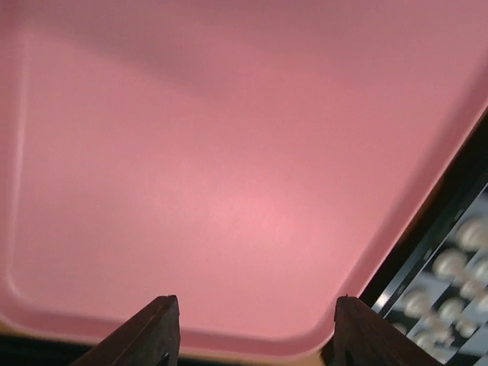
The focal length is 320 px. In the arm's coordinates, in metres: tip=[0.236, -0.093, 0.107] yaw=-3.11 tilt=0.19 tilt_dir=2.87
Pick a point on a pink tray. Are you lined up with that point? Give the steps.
Pink tray: at (230, 156)
Spot straight below the gripper: (226, 183)
Gap right in the picture ≈ 0.004 m
Gap up in the picture ≈ 0.016 m
Picture right, in the arm's axes = (cos(yaw), sin(yaw)) = (cos(-3.11), sin(-3.11)) = (-1.000, -0.032)
Picture up, in the arm's axes = (-sin(yaw), cos(yaw)) = (0.032, -1.000)
Move = gap right * picture right + gap up * picture up = 0.004 * (-1.000, -0.032) + 0.016 * (0.032, -1.000) = (-0.003, -0.016) m
Goal = tip + move = (0.236, -0.093) + (-0.003, -0.016) = (0.233, -0.109) m
Length of the move = sqrt((-0.003)^2 + (-0.016)^2) = 0.016 m
Lined up (within 0.02 m)? 0.016 < 0.02, so yes
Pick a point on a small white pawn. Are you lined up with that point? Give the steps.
Small white pawn: at (450, 312)
Spot straight below the gripper: (226, 183)
Gap right in the picture ≈ 0.163 m
Gap up in the picture ≈ -0.116 m
Picture right, in the arm's axes = (cos(yaw), sin(yaw)) = (cos(-3.11), sin(-3.11)) = (-1.000, -0.032)
Picture up, in the arm's axes = (-sin(yaw), cos(yaw)) = (0.032, -1.000)
Move = gap right * picture right + gap up * picture up = 0.163 * (-1.000, -0.032) + (-0.116) * (0.032, -1.000) = (-0.167, 0.111) m
Goal = tip + move = (0.236, -0.093) + (-0.167, 0.111) = (0.069, 0.018) m
Length of the move = sqrt((-0.167)^2 + 0.111^2) = 0.201 m
Lined up (within 0.02 m)? 0.201 >= 0.02, so no
